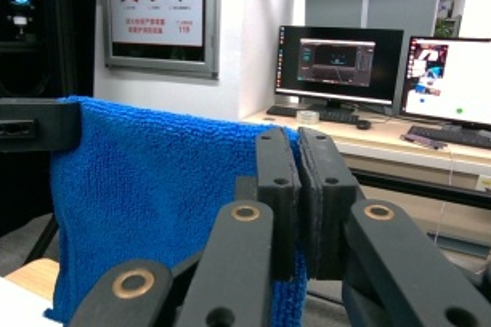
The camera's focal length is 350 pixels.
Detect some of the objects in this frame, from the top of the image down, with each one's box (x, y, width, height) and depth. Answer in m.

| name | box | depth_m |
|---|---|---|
| computer monitor | [274, 26, 129, 83] | 1.722 |
| black keyboard | [266, 106, 93, 19] | 1.690 |
| tape roll | [297, 111, 22, 14] | 1.544 |

